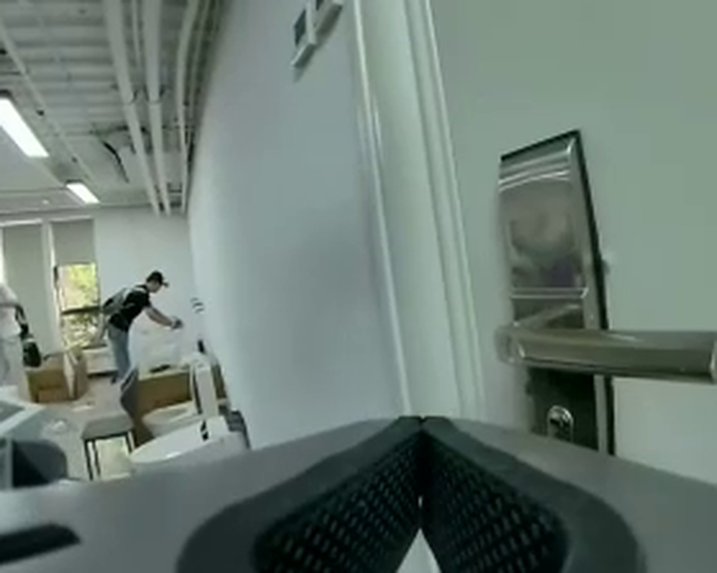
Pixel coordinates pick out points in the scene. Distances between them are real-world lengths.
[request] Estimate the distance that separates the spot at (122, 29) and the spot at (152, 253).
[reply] 378.0 centimetres
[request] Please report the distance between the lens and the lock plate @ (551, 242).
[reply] 23.2 centimetres
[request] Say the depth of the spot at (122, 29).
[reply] 142.6 centimetres
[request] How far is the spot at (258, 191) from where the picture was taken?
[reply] 103.7 centimetres
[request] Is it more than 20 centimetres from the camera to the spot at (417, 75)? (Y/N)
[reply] Y
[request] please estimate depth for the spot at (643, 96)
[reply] 16.1 centimetres
